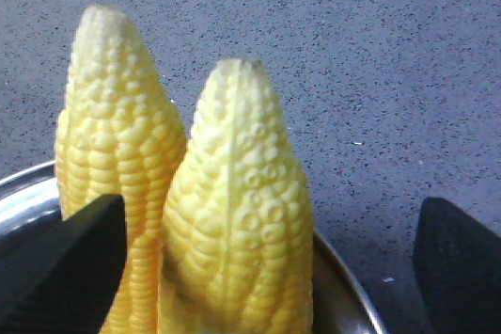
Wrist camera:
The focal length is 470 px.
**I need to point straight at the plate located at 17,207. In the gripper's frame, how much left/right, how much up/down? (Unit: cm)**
Left 11.4 cm, down 4.2 cm

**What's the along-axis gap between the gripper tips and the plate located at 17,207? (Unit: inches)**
3.1 in

